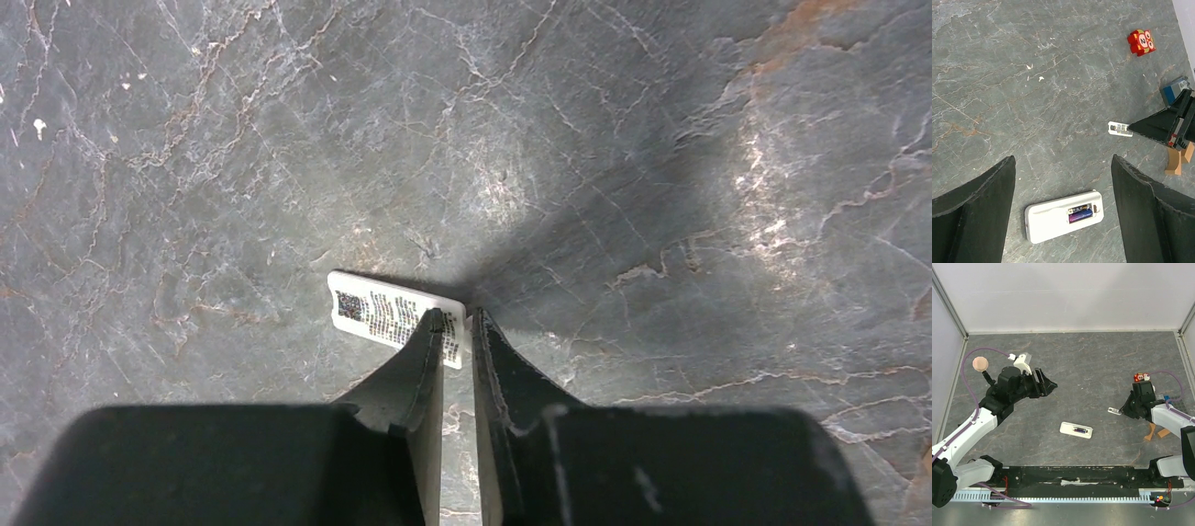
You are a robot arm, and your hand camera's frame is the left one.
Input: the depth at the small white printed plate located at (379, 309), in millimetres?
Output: roughly 171 mm
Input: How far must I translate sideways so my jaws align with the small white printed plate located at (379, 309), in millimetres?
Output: left: 29 mm
